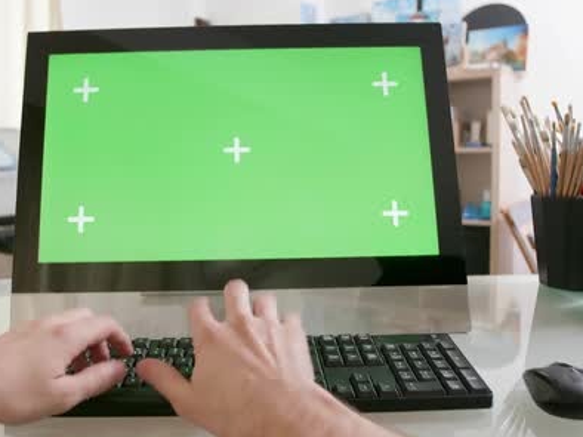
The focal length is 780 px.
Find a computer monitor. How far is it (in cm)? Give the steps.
Position in the image: (238, 157)
Endpoints: (21, 162), (452, 157)
Size in the image = √((452 - 21)² + (162 - 157)²) = 431 px
True size ≈ 53.2 cm
Distance from the camera = focal length · true size / size in the image = 780 · 53.2 / 431 = 96.3 cm
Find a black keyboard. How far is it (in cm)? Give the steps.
Position in the image: (333, 369)
Endpoints: (64, 414), (475, 372)
Size in the image = √((475 - 64)² + (414 - 372)²) = 413 px
True size ≈ 40.4 cm
Distance from the camera = focal length · true size / size in the image = 780 · 40.4 / 413 = 76.3 cm
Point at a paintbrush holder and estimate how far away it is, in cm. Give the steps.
Position in the image: (567, 240)
Endpoints: (565, 288), (568, 197)
Size in the image = √((568 - 565)² + (288 - 197)²) = 91 px
True size ≈ 13.3 cm
Distance from the camera = focal length · true size / size in the image = 780 · 13.3 / 91 = 114.0 cm
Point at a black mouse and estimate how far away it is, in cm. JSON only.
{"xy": [568, 391], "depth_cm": 72.1}
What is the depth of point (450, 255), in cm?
93.1
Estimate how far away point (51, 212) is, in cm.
94.6
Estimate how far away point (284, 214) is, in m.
0.95
